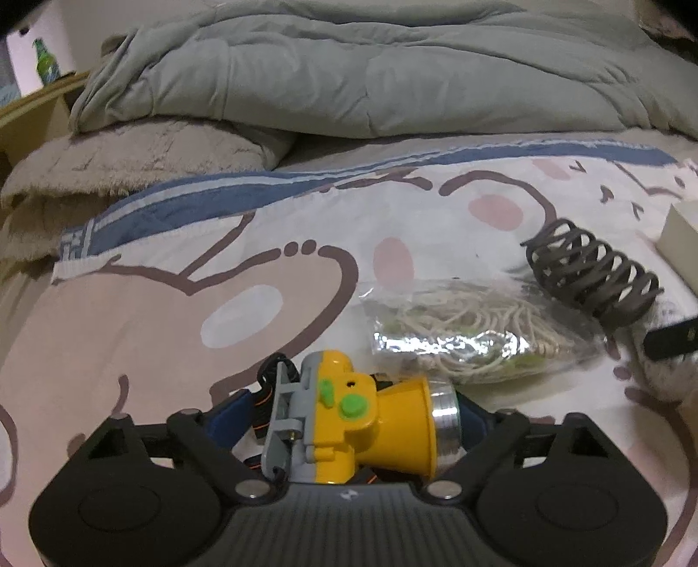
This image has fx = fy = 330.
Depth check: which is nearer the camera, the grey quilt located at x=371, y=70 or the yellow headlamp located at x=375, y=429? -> yellow headlamp
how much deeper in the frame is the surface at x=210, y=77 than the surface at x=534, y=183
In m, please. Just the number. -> 0.038
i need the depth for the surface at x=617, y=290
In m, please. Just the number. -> 0.134
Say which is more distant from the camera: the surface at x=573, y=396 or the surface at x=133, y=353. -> surface at x=133, y=353
